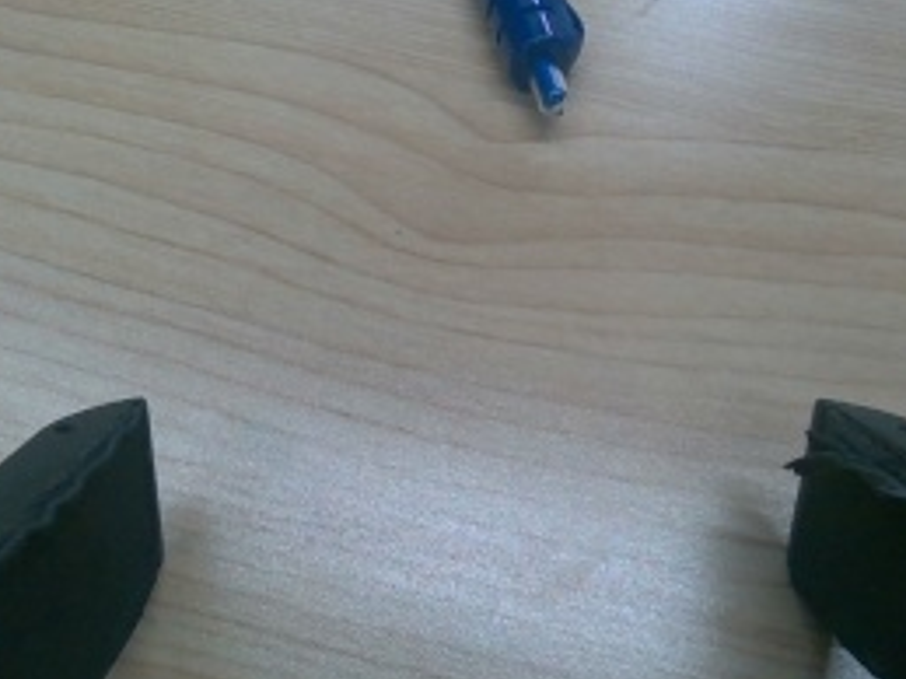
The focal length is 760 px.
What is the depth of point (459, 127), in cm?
13.9
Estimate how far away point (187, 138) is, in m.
0.138
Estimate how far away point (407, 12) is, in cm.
15.5
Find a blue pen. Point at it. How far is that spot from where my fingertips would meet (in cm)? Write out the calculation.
Where the fingertips would meet: at (468, 439), depth ≈ 11.2 cm
Blue pen: at (529, 12), depth ≈ 14.0 cm
Ahead = object depth - fingertip depth = 14.0 - 11.2 = 2.8 cm
Right of the fingertips ≈ 1.4 cm
Down from the fingertips ≈ -7.7 cm
Distance = √(ahead² + right² + down²) = √(2.8² + 1.4² + (-7.7)²) = 8.3 cm
